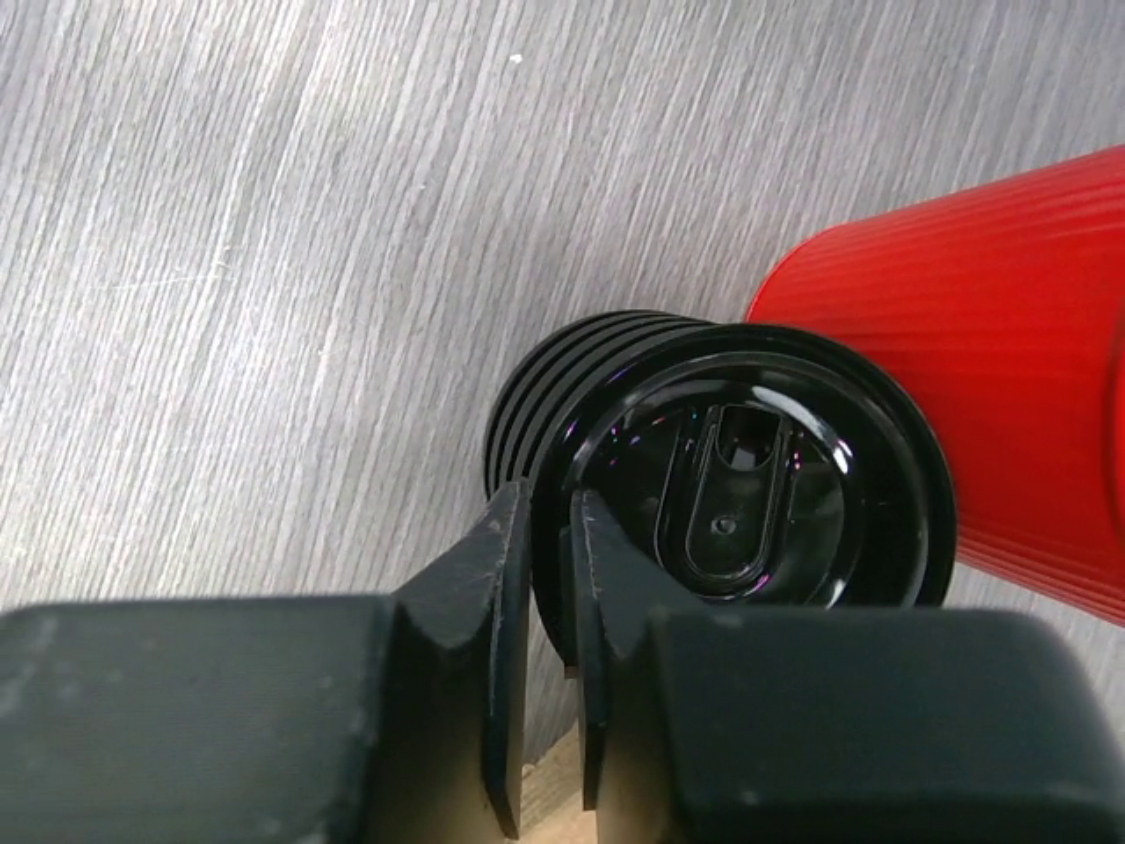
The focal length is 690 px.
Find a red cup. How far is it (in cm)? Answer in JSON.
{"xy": [981, 294], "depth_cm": 13.8}
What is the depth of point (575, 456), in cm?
14.4
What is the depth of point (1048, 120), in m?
0.253
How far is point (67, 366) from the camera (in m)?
0.191
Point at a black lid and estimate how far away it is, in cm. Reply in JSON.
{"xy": [756, 456], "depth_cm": 15.6}
